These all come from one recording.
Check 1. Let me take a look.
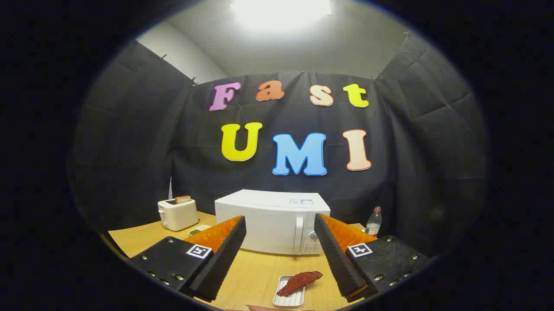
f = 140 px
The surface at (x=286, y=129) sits 91.8 cm from the camera.
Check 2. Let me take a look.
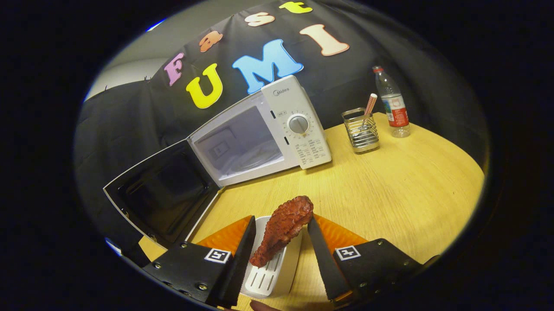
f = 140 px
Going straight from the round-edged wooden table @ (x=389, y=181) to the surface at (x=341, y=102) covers 51.7 cm.
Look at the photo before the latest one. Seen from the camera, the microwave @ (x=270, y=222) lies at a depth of 41.1 cm.
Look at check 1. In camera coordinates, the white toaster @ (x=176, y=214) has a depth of 48.5 cm.
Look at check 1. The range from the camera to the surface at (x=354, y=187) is 74.6 cm.
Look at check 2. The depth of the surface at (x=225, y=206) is 36.0 cm.
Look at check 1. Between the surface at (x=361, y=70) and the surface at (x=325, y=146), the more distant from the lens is the surface at (x=361, y=70).
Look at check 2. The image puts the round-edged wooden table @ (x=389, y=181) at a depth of 18.1 cm.
